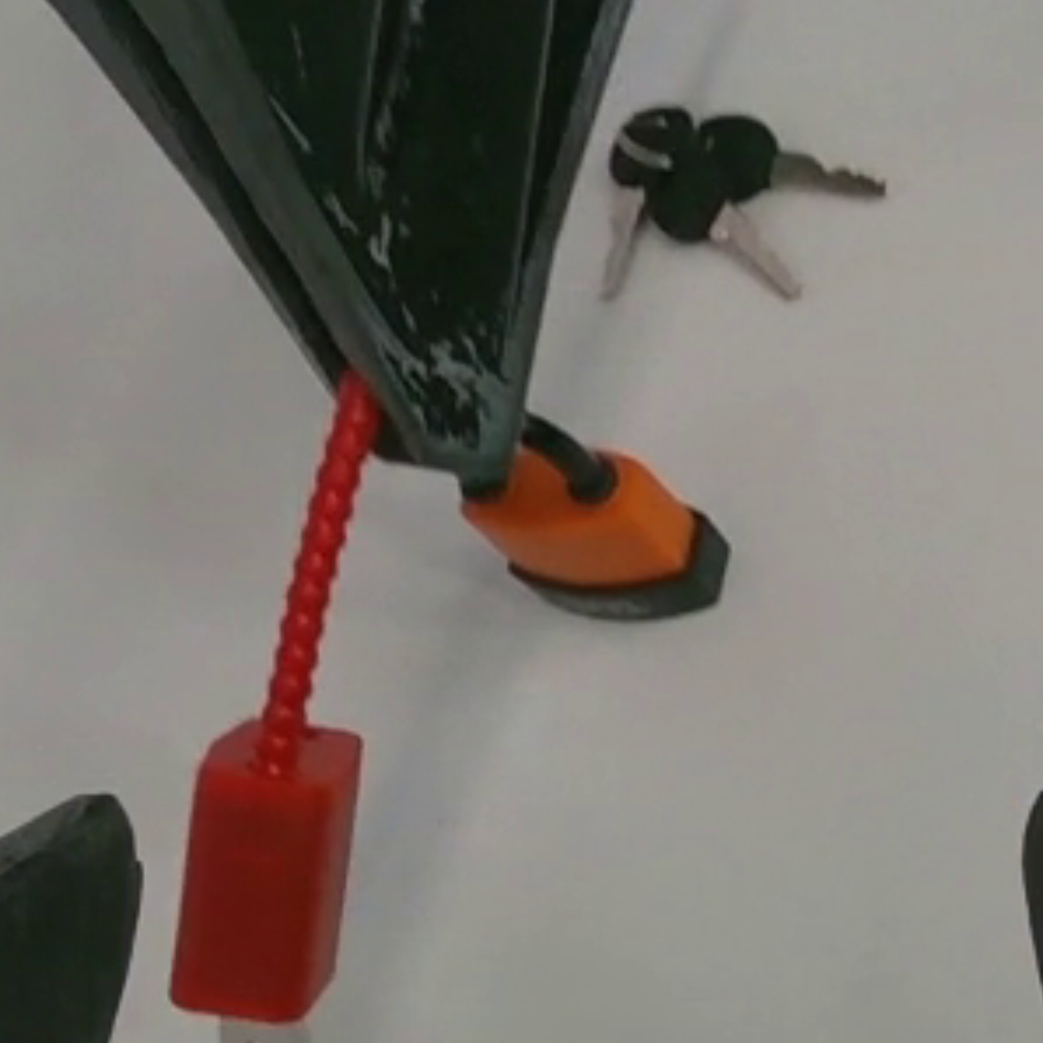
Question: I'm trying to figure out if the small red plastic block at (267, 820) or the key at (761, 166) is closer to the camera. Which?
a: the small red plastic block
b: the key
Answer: a

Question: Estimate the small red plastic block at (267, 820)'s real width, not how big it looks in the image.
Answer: 0.7 inches

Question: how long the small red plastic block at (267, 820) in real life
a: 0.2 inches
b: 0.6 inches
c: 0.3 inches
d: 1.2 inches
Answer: d

